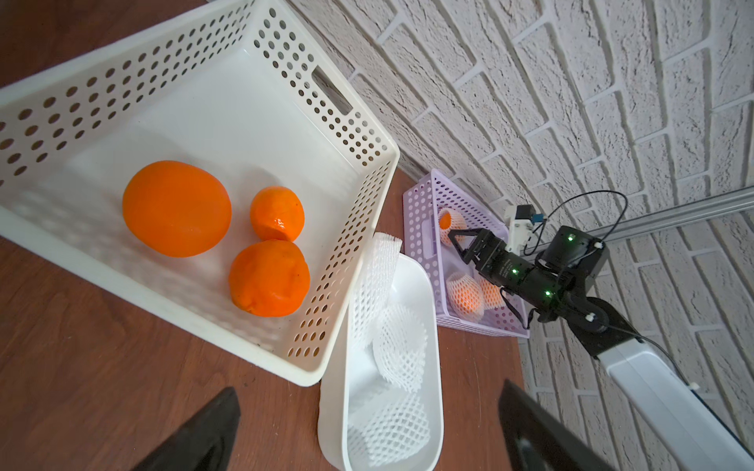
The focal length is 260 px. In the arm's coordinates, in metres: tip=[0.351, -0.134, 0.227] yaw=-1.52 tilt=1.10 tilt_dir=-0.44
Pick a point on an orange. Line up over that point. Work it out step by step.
Orange: pixel (176, 201)
Where the gripper would land: (208, 383)
Offset right in the picture: about -0.066 m
Offset up in the picture: about 0.122 m
Picture right, in the arm's axes = (cos(yaw), sin(yaw)) = (cos(-1.52), sin(-1.52)) = (0.051, -0.999)
Picture up, in the arm's axes = (-sin(yaw), cos(yaw)) = (0.999, 0.051)
Move = offset right * picture right + offset up * picture up = -0.066 * (0.051, -0.999) + 0.122 * (0.999, 0.051) = (0.119, 0.072) m
Goal = tip + move = (0.351, -0.134) + (0.119, 0.072) = (0.470, -0.062) m
Length of the move = sqrt(0.119^2 + 0.072^2) = 0.139 m
Lined up to begin with (within 0.02 m)? 0.139 >= 0.02, so no
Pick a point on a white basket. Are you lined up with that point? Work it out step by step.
White basket: pixel (182, 92)
Where the gripper would land: (208, 383)
Offset right in the picture: about -0.092 m
Offset up in the picture: about 0.268 m
Picture right, in the arm's axes = (cos(yaw), sin(yaw)) = (cos(-1.52), sin(-1.52)) = (0.051, -0.999)
Picture up, in the arm's axes = (-sin(yaw), cos(yaw)) = (0.999, 0.051)
Move = offset right * picture right + offset up * picture up = -0.092 * (0.051, -0.999) + 0.268 * (0.999, 0.051) = (0.263, 0.106) m
Goal = tip + move = (0.351, -0.134) + (0.263, 0.106) = (0.614, -0.028) m
Length of the move = sqrt(0.263^2 + 0.106^2) = 0.284 m
Lined up (within 0.02 m)? 0.284 >= 0.02, so no
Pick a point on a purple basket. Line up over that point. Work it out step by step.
Purple basket: pixel (428, 254)
Where the gripper would land: (208, 383)
Offset right in the picture: about 0.267 m
Offset up in the picture: about 0.174 m
Picture right, in the arm's axes = (cos(yaw), sin(yaw)) = (cos(-1.52), sin(-1.52)) = (0.051, -0.999)
Picture up, in the arm's axes = (-sin(yaw), cos(yaw)) = (0.999, 0.051)
Move = offset right * picture right + offset up * picture up = 0.267 * (0.051, -0.999) + 0.174 * (0.999, 0.051) = (0.187, -0.258) m
Goal = tip + move = (0.351, -0.134) + (0.187, -0.258) = (0.538, -0.392) m
Length of the move = sqrt(0.187^2 + (-0.258)^2) = 0.319 m
Lined up to begin with (within 0.02 m)? 0.319 >= 0.02, so no
